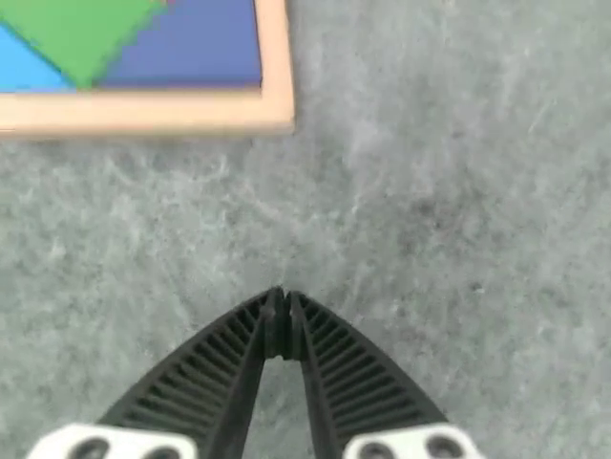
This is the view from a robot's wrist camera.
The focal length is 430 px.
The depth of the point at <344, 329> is 11 centimetres.
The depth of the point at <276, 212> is 14 centimetres.
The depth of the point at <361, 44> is 16 centimetres.
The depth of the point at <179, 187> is 14 centimetres.
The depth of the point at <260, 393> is 14 centimetres.
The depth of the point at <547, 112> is 17 centimetres.
